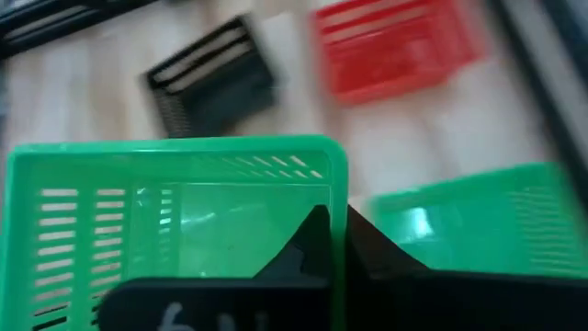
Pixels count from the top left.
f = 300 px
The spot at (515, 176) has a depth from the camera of 27.5 centimeters.
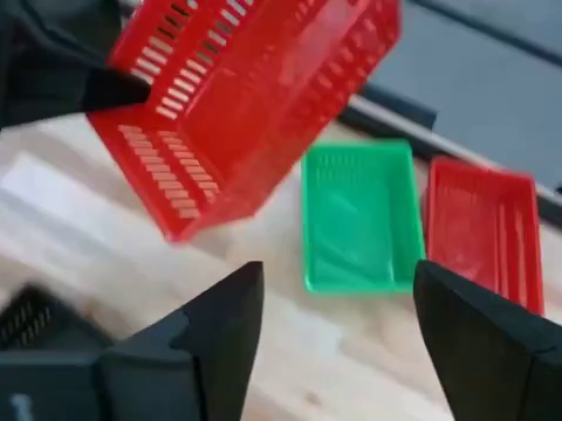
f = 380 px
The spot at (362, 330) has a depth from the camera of 40.6 centimeters.
